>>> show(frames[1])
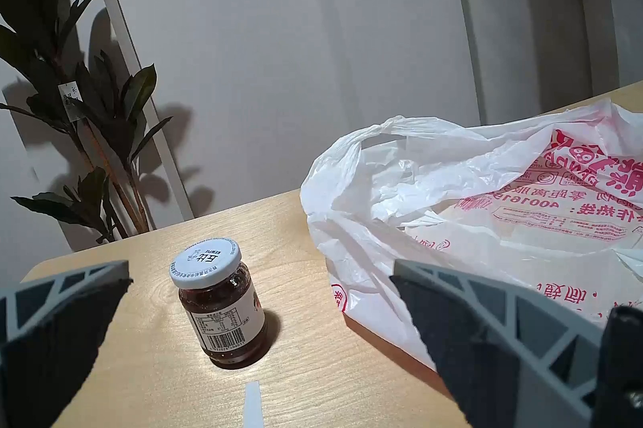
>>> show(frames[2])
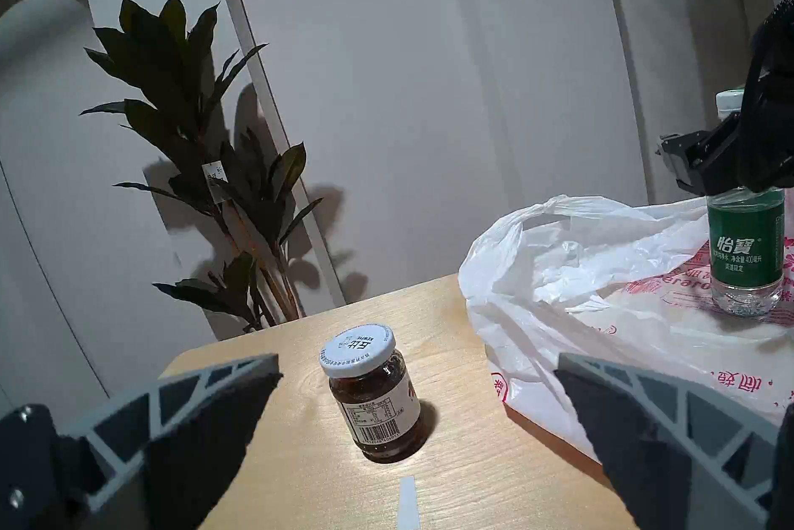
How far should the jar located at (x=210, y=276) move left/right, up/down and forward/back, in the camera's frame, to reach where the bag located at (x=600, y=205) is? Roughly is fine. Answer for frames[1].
Right: 0.36 m, up: 0.04 m and forward: 0.06 m

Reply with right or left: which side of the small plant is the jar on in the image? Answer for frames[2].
Right

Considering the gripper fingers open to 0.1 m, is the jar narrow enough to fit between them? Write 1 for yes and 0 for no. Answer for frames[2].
1

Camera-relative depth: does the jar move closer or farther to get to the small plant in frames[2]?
Farther

